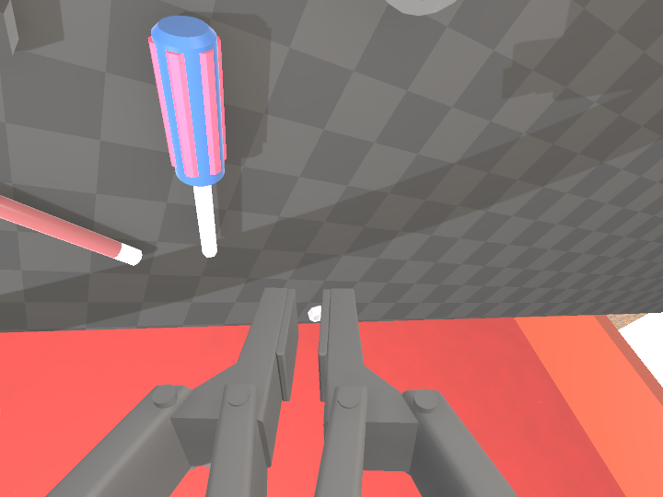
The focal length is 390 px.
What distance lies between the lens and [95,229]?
238 mm

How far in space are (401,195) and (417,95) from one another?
0.08m

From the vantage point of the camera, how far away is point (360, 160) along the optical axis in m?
0.26

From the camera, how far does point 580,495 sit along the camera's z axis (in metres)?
0.85

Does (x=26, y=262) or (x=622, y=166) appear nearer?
(x=26, y=262)

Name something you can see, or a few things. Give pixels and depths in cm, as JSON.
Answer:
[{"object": "nut", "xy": [315, 314], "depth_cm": 38.8}, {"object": "pen", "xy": [66, 231], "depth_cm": 22.2}, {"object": "screwdriver", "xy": [192, 109], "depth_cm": 16.9}]

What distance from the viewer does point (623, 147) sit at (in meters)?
0.33

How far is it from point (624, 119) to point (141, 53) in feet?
1.09

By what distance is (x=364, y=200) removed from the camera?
11.33 inches

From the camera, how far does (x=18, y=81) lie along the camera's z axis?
16.5cm

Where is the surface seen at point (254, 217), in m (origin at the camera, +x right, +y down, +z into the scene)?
(-0.052, -0.021, 0.269)

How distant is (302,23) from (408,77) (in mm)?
68

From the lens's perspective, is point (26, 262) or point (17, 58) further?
point (26, 262)

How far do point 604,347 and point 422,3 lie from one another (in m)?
1.86

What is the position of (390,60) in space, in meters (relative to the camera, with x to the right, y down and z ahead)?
(0.031, -0.099, 0.206)

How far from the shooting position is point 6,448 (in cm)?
49.1

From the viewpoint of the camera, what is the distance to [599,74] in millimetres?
256

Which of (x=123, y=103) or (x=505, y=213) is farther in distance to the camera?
(x=505, y=213)
